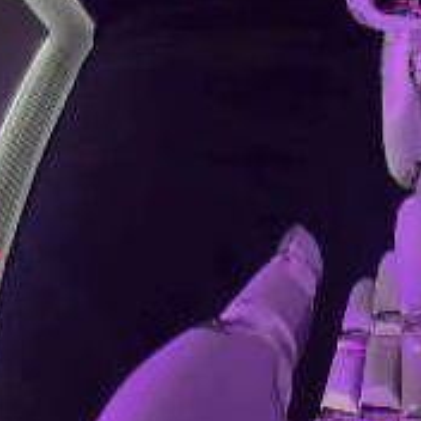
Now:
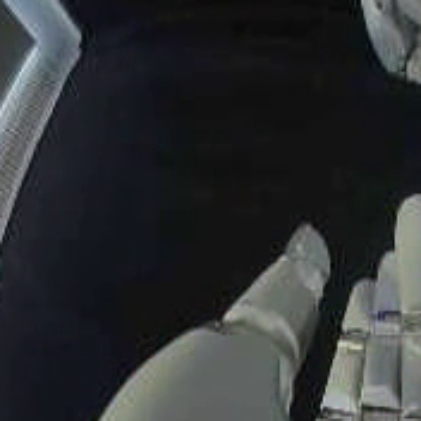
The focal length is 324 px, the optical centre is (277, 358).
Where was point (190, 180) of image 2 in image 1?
[206, 170]
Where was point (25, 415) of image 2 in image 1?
[39, 401]
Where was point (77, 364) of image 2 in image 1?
[93, 352]
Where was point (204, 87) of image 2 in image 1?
[220, 77]
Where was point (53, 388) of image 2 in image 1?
[68, 375]
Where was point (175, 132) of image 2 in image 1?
[191, 122]
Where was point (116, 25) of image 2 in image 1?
[129, 14]
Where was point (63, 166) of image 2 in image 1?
[77, 154]
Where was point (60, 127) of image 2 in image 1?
[74, 116]
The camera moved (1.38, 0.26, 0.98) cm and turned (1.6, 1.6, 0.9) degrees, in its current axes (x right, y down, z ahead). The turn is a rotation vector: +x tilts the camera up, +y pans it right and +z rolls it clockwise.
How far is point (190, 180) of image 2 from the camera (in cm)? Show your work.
Same point in image 1: (206, 170)
Lens distortion: too large to triangulate
Depth ≈ 82.0 cm
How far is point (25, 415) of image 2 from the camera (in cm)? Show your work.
Same point in image 1: (39, 401)
Lens distortion: too large to triangulate
Depth ≈ 82.3 cm
